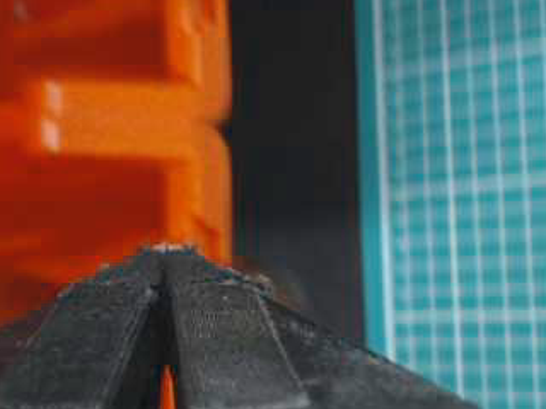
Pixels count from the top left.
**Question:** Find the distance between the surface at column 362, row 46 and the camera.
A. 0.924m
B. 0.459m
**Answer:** B.

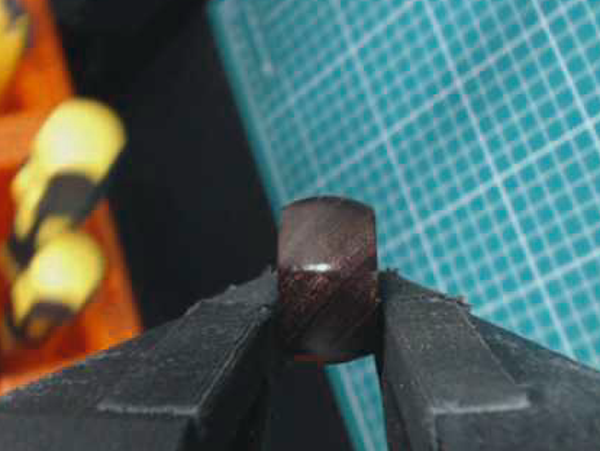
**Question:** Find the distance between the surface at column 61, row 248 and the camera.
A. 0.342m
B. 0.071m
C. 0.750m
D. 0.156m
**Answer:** A.

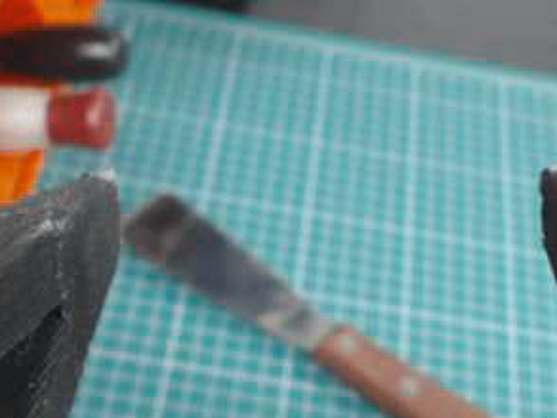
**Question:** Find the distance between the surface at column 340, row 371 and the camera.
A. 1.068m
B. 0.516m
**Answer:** B.

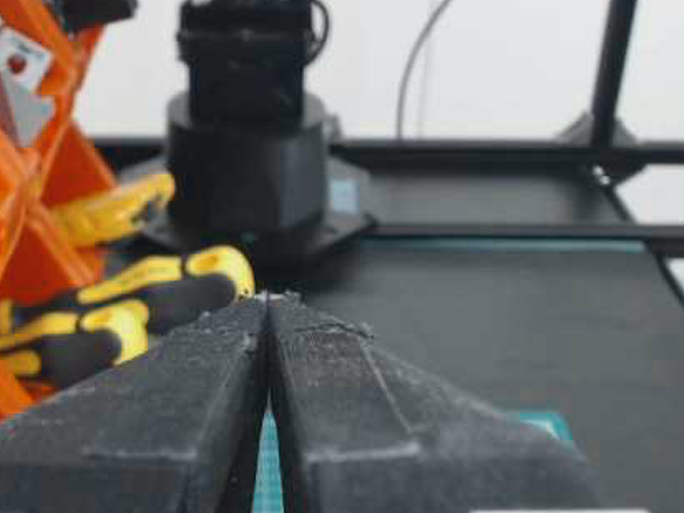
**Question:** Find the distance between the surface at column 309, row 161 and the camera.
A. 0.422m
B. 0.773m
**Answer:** B.

